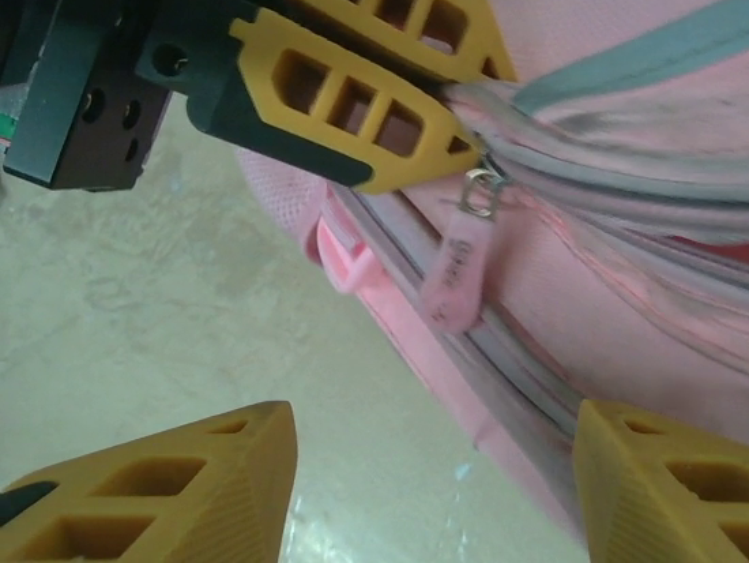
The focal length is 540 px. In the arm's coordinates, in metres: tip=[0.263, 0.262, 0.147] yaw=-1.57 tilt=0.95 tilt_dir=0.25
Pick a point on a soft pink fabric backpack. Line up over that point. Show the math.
Soft pink fabric backpack: at (667, 262)
Where the gripper would land: (550, 457)
Gap right in the image ~ 0.043 m
Gap up in the image ~ 0.029 m
Image right, in the arm's axes = (cos(yaw), sin(yaw)) = (cos(-1.57), sin(-1.57)) = (0.001, -1.000)
Image up, in the arm's axes = (-sin(yaw), cos(yaw)) = (1.000, 0.001)
Move = gap right * image right + gap up * image up = 0.043 * (0.001, -1.000) + 0.029 * (1.000, 0.001) = (0.029, -0.043) m
Target = tip + move = (0.263, 0.262) + (0.029, -0.043) = (0.292, 0.219) m
Length of the move = sqrt(0.029**2 + (-0.043)**2) = 0.052 m
Lined up before the move (within 0.02 m)? 0.052 >= 0.02, so no
